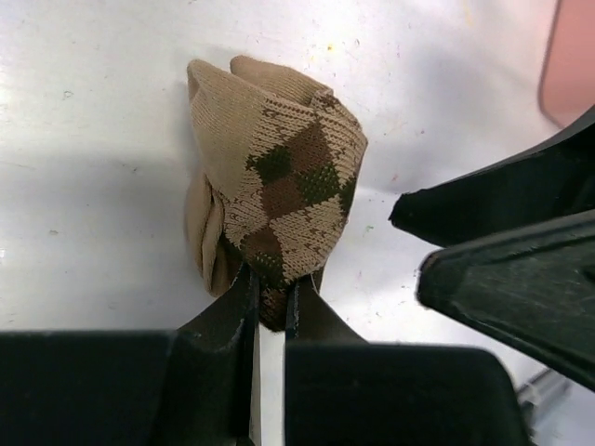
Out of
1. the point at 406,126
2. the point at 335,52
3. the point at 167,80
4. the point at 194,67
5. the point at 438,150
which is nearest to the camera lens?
the point at 194,67

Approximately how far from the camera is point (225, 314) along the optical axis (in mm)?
89

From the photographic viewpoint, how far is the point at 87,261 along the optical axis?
137 millimetres

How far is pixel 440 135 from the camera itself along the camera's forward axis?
266mm

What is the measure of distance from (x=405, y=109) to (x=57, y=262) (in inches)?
8.30

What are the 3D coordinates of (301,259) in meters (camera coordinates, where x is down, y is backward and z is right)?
(0.011, -0.120, 0.002)

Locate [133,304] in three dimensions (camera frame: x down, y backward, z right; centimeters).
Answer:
(3.3, -15.0, -6.7)

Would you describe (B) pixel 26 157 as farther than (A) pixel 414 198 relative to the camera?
No

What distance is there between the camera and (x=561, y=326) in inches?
3.23

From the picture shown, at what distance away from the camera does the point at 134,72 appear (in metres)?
0.14

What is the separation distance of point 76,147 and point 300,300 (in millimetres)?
98

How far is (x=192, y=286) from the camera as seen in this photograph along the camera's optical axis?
6.50 inches

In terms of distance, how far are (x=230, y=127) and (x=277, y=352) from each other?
0.291 feet

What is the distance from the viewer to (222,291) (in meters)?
0.15

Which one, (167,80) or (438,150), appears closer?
(167,80)

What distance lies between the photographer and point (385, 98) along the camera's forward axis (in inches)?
8.80

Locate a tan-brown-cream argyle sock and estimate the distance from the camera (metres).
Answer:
[274, 186], 0.117 metres

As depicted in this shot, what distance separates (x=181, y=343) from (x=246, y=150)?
3.39 inches
